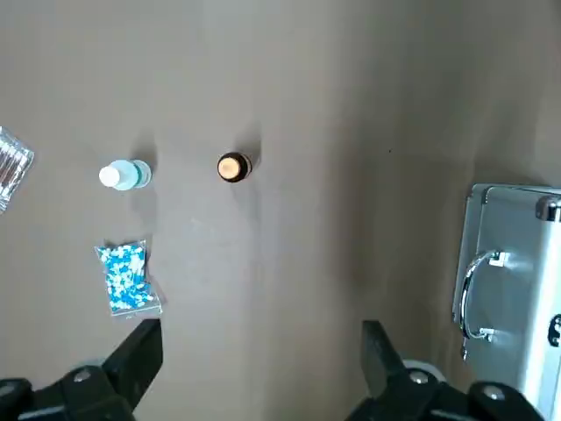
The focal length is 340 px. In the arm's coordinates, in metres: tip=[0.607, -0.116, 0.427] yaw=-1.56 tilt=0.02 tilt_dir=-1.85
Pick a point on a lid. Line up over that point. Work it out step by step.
Lid: at (517, 280)
Where the gripper would land: (277, 212)
Gap right in the picture: about 0.260 m
Gap up in the picture: about -0.049 m
Picture right, in the arm's axes = (cos(yaw), sin(yaw)) = (cos(-1.56), sin(-1.56)) = (0.011, -1.000)
Picture up, in the arm's axes = (-sin(yaw), cos(yaw)) = (1.000, 0.011)
Move = gap right * picture right + gap up * picture up = 0.260 * (0.011, -1.000) + (-0.049) * (1.000, 0.011) = (-0.046, -0.261) m
Goal = tip + move = (0.607, -0.116) + (-0.046, -0.261) = (0.561, -0.377) m
Length of the move = sqrt((-0.046)^2 + (-0.261)^2) = 0.265 m
Lined up already (within 0.02 m)? 0.265 >= 0.02, so no
